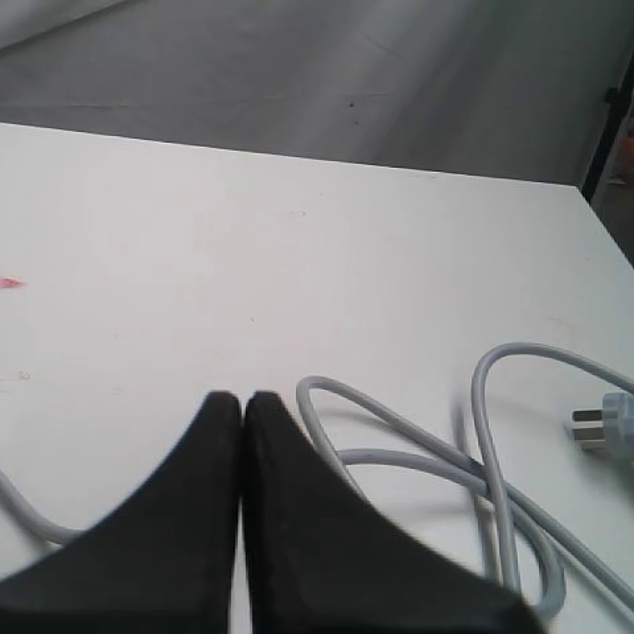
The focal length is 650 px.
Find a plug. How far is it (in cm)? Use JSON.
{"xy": [621, 429], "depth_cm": 34.8}
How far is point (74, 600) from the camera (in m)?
0.05
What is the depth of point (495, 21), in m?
1.12
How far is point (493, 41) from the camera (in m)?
1.14
